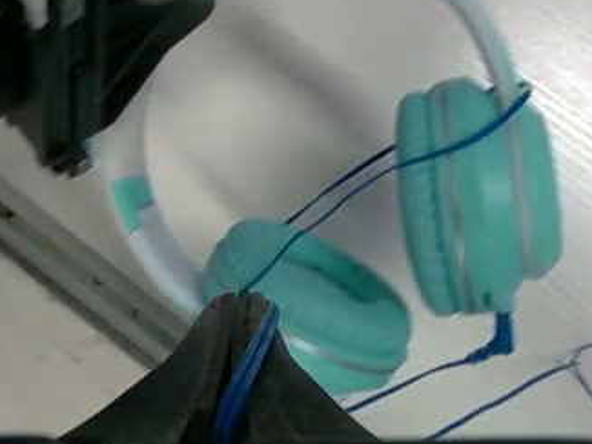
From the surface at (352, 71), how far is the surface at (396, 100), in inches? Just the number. 1.1
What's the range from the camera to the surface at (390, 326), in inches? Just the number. 11.2
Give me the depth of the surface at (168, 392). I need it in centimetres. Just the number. 9.1
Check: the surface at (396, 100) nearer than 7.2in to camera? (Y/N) N
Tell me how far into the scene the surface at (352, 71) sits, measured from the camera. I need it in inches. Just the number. 15.6
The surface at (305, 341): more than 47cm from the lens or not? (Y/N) N
